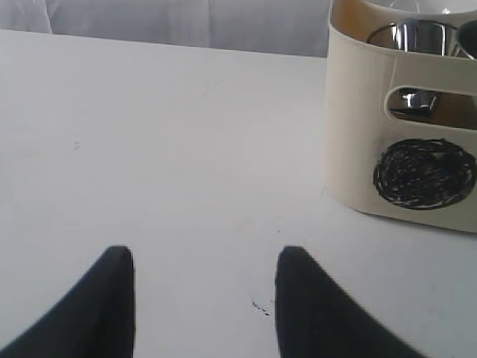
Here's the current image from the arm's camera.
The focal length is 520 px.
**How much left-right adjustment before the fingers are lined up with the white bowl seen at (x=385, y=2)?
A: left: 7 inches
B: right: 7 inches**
B

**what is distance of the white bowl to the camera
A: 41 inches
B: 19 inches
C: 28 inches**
B

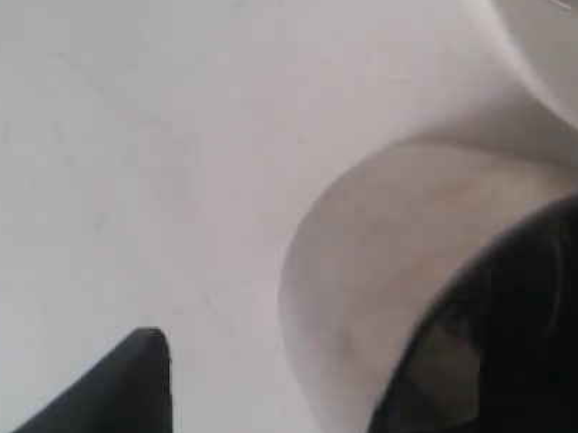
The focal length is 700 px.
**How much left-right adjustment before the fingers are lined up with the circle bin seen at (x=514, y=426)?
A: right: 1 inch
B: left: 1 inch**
A

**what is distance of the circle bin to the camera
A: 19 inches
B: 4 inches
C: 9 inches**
B

